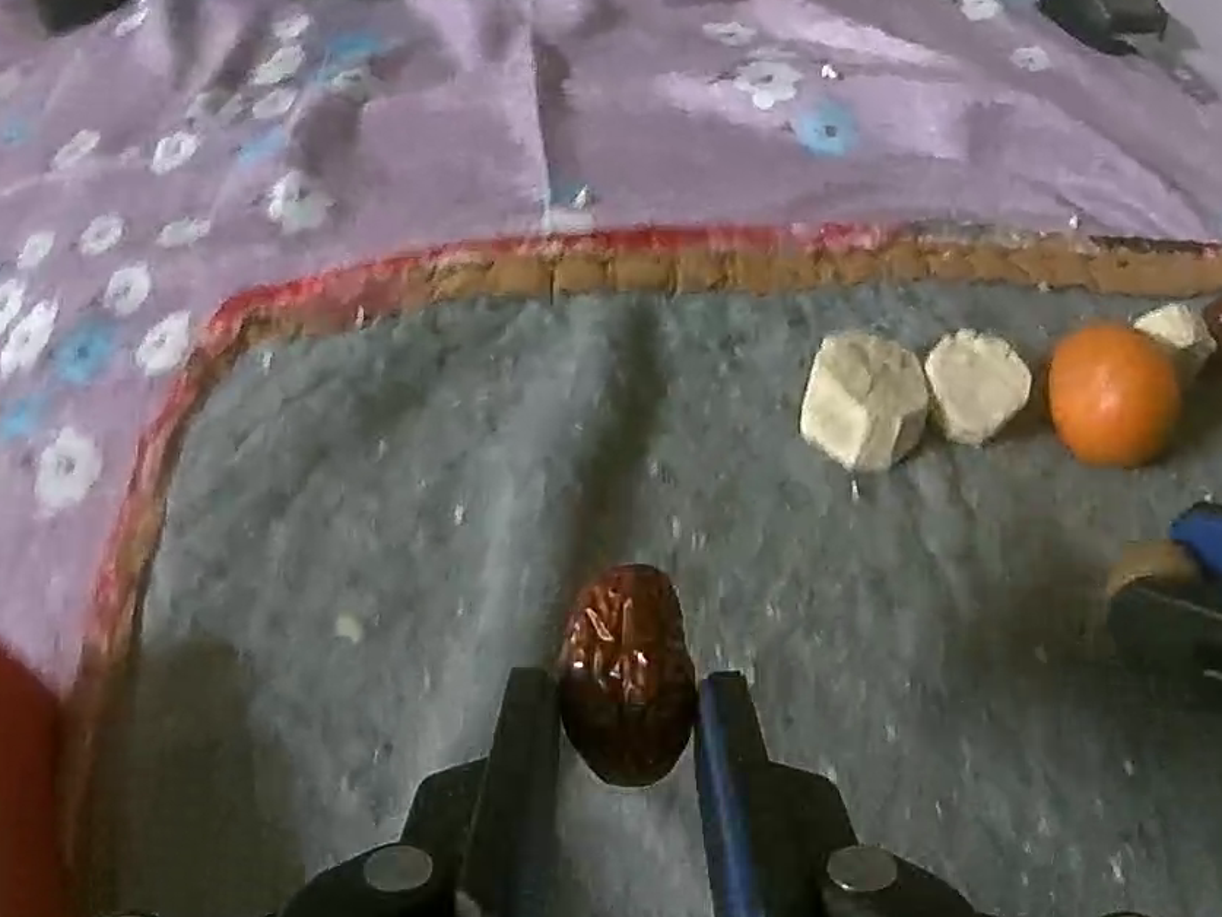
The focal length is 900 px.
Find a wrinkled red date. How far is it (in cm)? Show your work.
Position in the image: (627, 670)
Opposite edges: (615, 567), (637, 786)
Size in pixels = sqrt((637 - 615)^2 + (786 - 567)^2) = 220 px
True size: about 3.1 cm
Depth = focal length * true size / size in pixels = 900 * 3.1 / 220 = 12.7 cm
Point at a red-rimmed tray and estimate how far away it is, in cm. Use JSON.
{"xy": [13, 704], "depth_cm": 15.0}
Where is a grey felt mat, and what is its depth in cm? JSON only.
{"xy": [371, 470], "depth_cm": 20.0}
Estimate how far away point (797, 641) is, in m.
0.179
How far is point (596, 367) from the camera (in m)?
0.210
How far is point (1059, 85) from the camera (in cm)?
30.6
